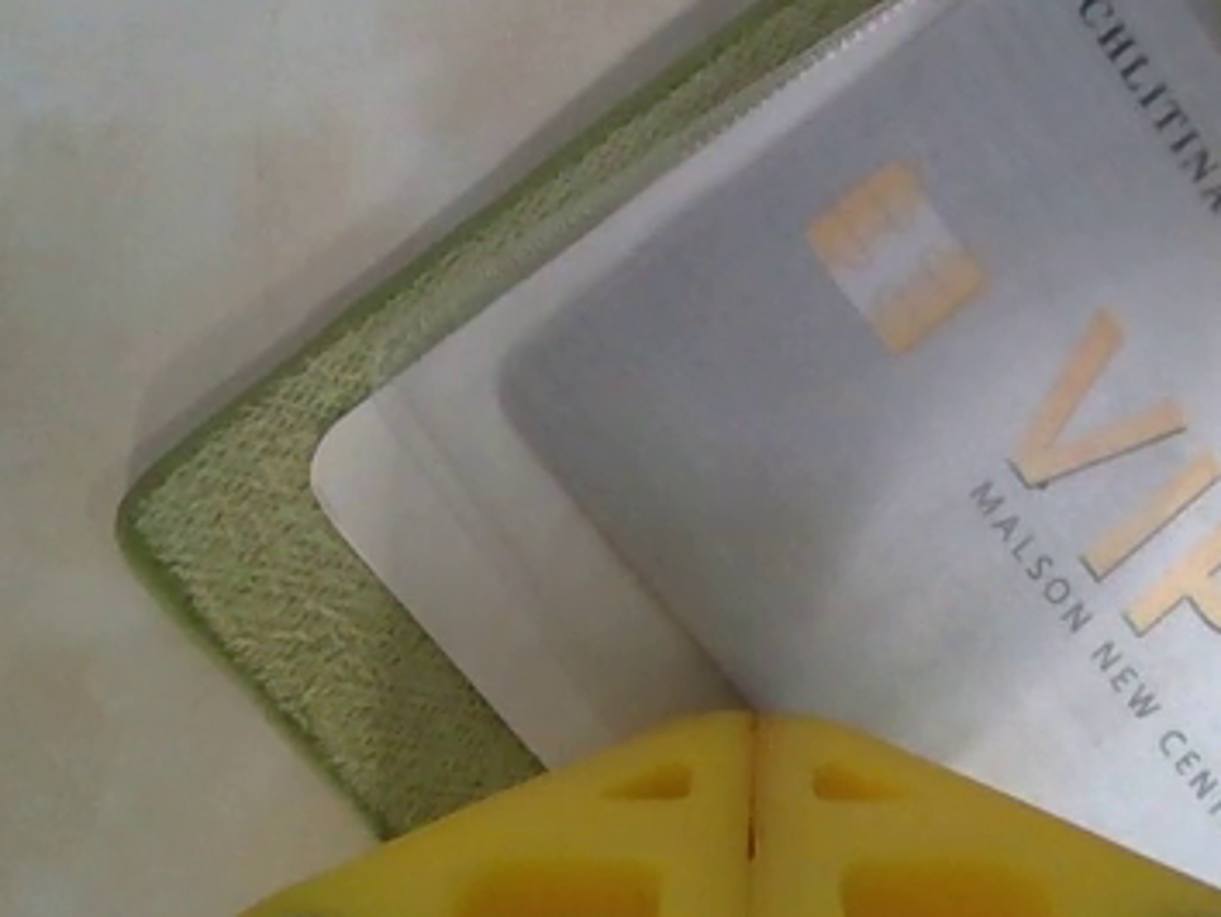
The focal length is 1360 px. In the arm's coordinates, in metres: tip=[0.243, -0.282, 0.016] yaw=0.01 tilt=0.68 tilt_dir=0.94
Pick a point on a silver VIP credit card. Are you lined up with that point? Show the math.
Silver VIP credit card: pixel (1039, 487)
Where the gripper would land if lowered vertically: (730, 773)
Offset right in the picture ≈ 0.019 m
Offset up in the picture ≈ 0.020 m
Picture right, in the arm's axes = (cos(yaw), sin(yaw)) = (cos(0.01), sin(0.01)) = (1.000, 0.010)
Picture up, in the arm's axes = (-sin(yaw), cos(yaw)) = (-0.010, 1.000)
Move = offset right × picture right + offset up × picture up = 0.019 × (1.000, 0.010) + 0.020 × (-0.010, 1.000) = (0.019, 0.020) m
Goal = tip + move = (0.243, -0.282) + (0.019, 0.020) = (0.262, -0.262) m
Length of the move = √(0.019² + 0.020²) = 0.028 m
Lined up (within 0.02 m)? 0.028 ≥ 0.02, so no
